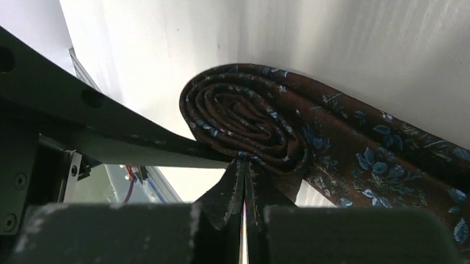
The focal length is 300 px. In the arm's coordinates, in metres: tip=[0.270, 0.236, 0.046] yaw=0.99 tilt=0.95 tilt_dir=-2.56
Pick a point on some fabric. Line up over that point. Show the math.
Fabric: at (276, 117)
Going straight down, the gripper lands at: (271, 140)
Offset right in the picture ≈ -0.002 m
Offset up in the picture ≈ 0.011 m
Picture right, in the arm's axes = (cos(yaw), sin(yaw)) = (cos(0.99), sin(0.99)) = (0.549, 0.836)
Picture up, in the arm's axes = (-sin(yaw), cos(yaw)) = (-0.836, 0.549)
Move = offset right * picture right + offset up * picture up = -0.002 * (0.549, 0.836) + 0.011 * (-0.836, 0.549) = (-0.010, 0.004) m
New position = tip + move = (0.270, 0.236) + (-0.010, 0.004) = (0.260, 0.240) m
Distance to move = sqrt((-0.010)^2 + 0.004^2) = 0.011 m
Already lined up (within 0.02 m)? 0.011 < 0.02, so yes
